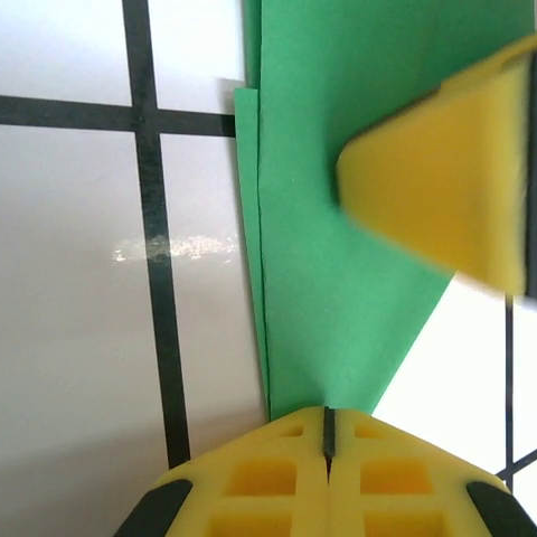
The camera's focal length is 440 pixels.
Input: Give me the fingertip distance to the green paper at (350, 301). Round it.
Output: 3 cm
